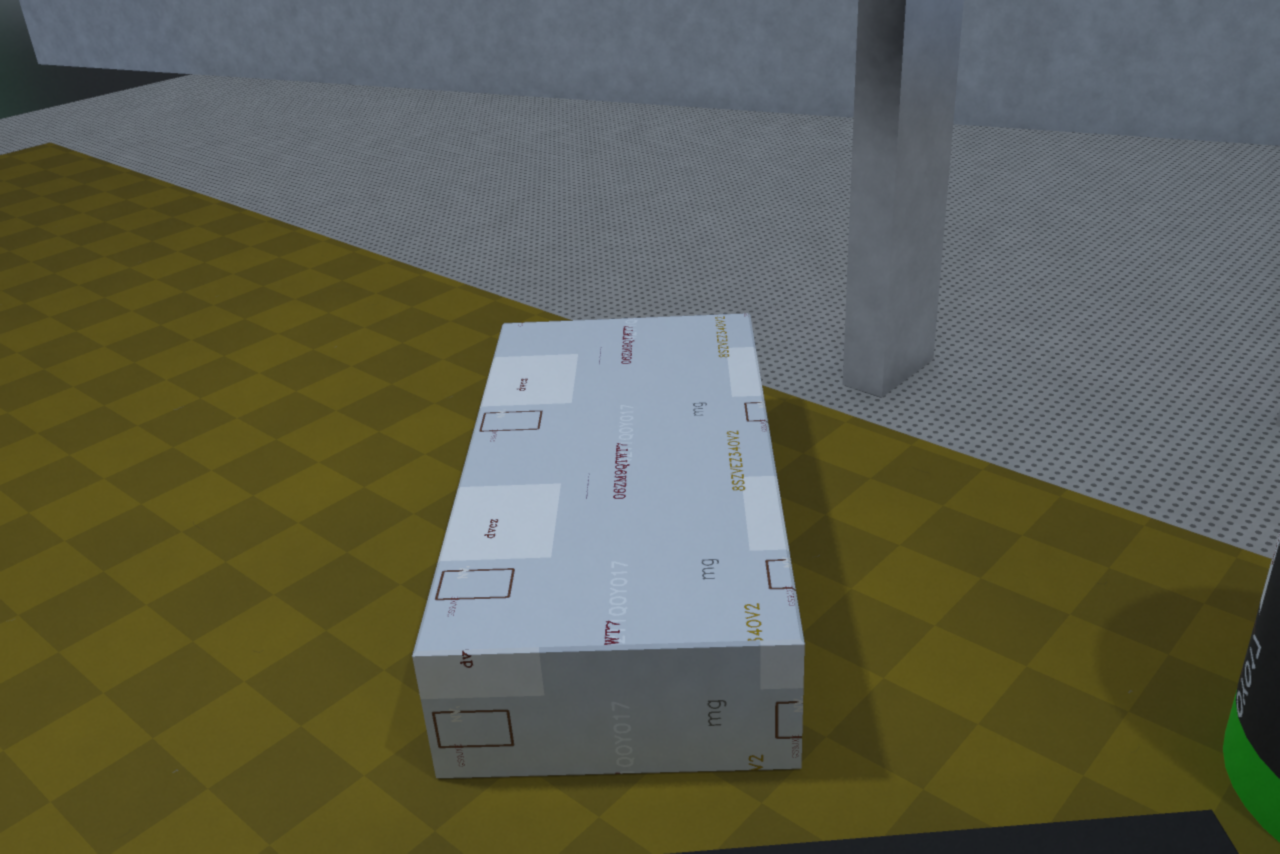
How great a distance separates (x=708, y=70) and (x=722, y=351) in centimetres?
365.4

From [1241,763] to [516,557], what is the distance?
0.557ft

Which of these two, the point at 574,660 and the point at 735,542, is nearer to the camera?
the point at 574,660

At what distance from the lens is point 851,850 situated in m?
0.225

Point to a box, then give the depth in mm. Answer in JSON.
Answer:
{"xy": [616, 562], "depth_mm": 278}

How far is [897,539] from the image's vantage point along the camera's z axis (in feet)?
1.134

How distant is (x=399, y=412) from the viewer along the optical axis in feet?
1.411

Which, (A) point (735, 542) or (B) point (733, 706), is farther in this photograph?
(A) point (735, 542)

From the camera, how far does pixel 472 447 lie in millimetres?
328

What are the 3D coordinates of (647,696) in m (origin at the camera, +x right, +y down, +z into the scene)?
(0.002, 0.060, 0.258)

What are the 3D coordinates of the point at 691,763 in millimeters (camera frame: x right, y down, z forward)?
(12, 78, 269)

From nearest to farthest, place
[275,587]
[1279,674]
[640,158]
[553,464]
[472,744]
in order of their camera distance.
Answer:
[1279,674]
[472,744]
[553,464]
[275,587]
[640,158]

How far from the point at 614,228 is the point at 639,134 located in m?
0.838

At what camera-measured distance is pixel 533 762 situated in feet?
0.883

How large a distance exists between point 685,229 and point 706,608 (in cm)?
270.8

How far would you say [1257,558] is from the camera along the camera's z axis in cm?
32.9

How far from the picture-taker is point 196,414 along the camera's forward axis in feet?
1.433

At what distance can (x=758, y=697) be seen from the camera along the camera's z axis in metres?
0.258
